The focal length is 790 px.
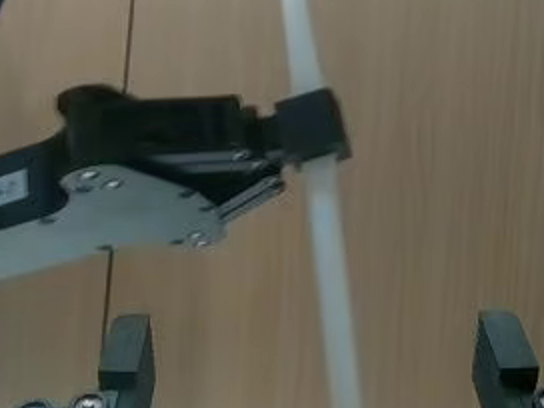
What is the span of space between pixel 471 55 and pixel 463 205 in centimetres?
10.6

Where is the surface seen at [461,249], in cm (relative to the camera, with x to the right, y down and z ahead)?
(13.2, 3.1, 55.3)

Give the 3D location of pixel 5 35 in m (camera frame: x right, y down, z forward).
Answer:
(-0.316, -0.201, 0.918)

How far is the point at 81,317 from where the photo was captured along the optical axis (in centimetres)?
82.0

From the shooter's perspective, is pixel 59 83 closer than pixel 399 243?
No

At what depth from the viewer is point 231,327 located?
27.09 inches

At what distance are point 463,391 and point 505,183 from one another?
146 mm

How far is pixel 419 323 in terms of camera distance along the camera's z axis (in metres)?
0.57

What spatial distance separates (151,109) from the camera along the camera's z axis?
287mm

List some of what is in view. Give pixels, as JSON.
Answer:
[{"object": "straw", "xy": [329, 239]}]

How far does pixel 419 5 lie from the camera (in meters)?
0.58

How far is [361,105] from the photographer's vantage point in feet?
1.99

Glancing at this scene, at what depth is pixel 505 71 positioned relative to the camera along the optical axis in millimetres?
532

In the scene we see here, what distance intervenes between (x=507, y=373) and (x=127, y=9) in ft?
2.27

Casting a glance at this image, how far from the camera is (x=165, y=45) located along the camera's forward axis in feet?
2.45

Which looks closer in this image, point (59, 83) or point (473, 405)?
point (473, 405)

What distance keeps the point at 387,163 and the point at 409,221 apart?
1.86 inches
